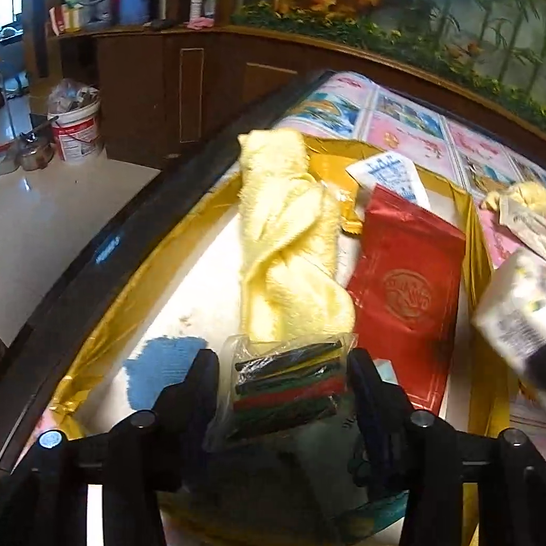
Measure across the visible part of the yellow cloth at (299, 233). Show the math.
True size ≈ 5.5 cm
Endpoints: (241, 237), (338, 231)
Apparent size = sqrt((338 - 241)^2 + (237 - 231)^2) = 97 px
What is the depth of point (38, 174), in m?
1.36
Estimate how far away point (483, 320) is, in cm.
10.8
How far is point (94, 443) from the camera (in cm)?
6.8
